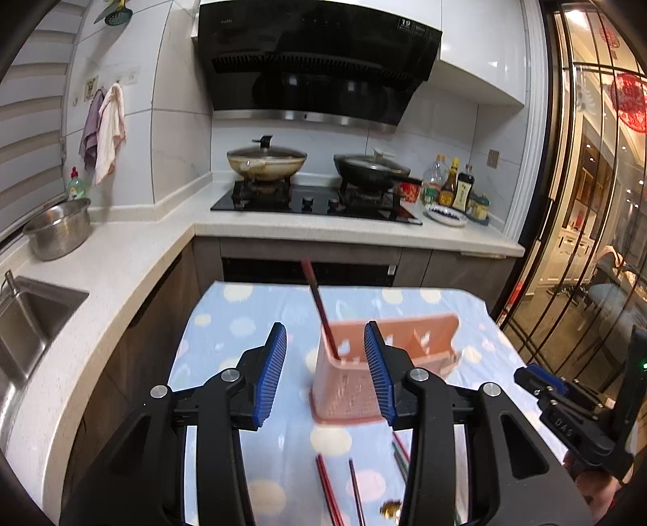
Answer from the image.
Is the spot at pixel 309,115 nearer the camera than the spot at pixel 142,138, or is it the reverse?

spot at pixel 142,138

Say how much deeper the spot at pixel 185,151 sits than the spot at pixel 327,448. Report lengths in inches.

21.1

Need the closer of the spot at pixel 459,93 and the spot at pixel 422,375 to the camera.

spot at pixel 422,375

Is the spot at pixel 400,346 less than 6 inches from the camera?

no

If you measured straight from the spot at pixel 142,138 to the spot at pixel 185,151 with a ruler, what would you get in inches?

10.7

